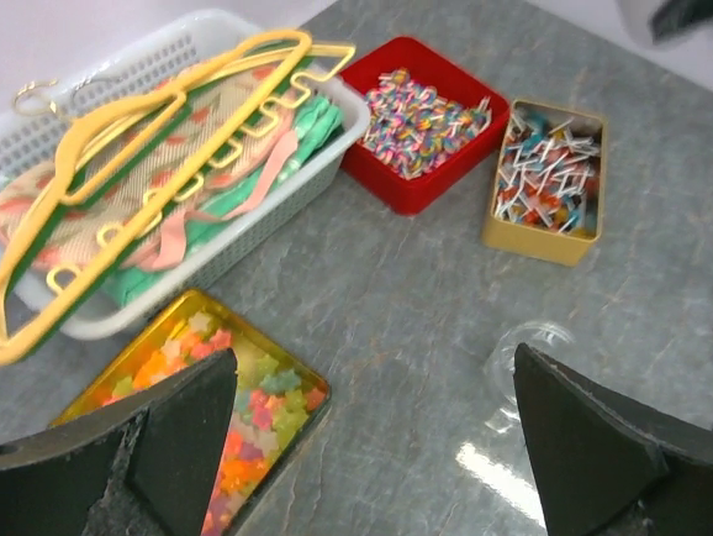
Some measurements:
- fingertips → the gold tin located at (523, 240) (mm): 411
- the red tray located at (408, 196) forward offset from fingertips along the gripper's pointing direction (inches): 13.4
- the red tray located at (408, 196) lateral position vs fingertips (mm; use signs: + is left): -35
